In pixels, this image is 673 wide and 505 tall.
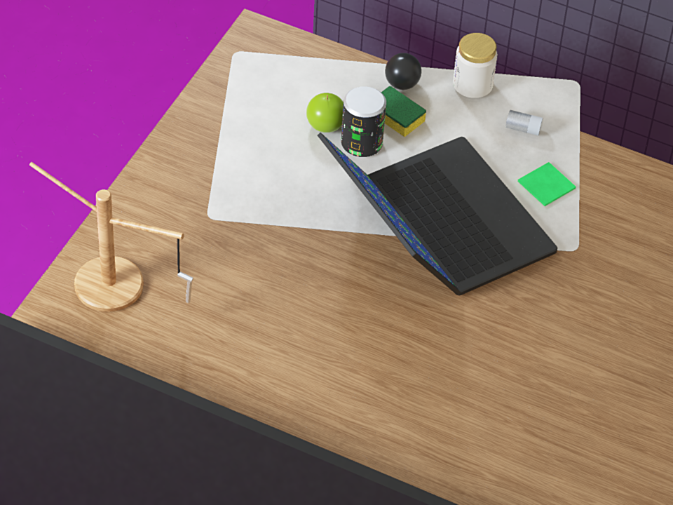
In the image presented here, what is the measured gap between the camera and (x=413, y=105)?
379.4 cm

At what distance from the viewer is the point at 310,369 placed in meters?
3.438

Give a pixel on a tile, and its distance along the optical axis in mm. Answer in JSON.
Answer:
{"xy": [546, 184], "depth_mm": 3716}

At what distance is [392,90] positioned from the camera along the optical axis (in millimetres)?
3816

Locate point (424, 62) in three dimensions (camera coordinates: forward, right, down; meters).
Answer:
(4.372, 0.181, -0.390)

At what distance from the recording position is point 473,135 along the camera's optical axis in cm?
379.3

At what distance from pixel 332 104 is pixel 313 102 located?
0.118 feet

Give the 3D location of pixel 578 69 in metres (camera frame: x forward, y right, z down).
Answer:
(4.191, 0.477, -0.361)

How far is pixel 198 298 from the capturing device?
3.523 m

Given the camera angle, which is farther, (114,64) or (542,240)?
(114,64)

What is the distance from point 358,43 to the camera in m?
4.419

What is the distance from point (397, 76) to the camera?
381.3 centimetres

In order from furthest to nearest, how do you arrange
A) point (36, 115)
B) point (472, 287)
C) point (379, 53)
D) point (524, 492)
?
point (36, 115)
point (379, 53)
point (472, 287)
point (524, 492)

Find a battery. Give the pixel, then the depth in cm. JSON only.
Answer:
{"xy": [524, 122], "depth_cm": 377.9}

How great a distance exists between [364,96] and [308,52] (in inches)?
10.32

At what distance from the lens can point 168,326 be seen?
348.2cm

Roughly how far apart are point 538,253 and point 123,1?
1.730m

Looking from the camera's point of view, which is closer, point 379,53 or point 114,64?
point 379,53

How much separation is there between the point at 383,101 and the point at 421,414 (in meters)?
0.600
